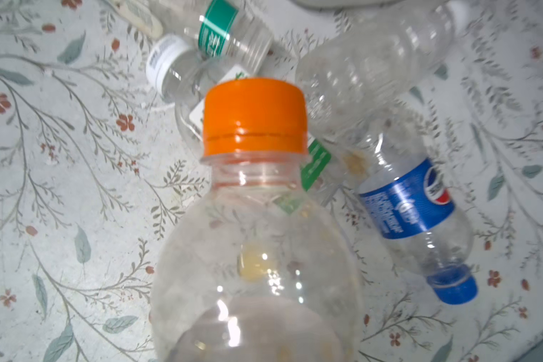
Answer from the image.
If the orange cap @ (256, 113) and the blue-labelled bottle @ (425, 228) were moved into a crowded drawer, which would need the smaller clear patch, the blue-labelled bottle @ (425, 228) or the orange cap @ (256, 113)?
The orange cap.
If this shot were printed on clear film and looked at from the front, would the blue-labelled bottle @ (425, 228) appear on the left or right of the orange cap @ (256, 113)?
Right.
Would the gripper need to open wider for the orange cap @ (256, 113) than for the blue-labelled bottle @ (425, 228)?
No.
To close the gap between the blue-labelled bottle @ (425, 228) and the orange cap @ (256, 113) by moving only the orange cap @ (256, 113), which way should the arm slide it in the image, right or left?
Right.
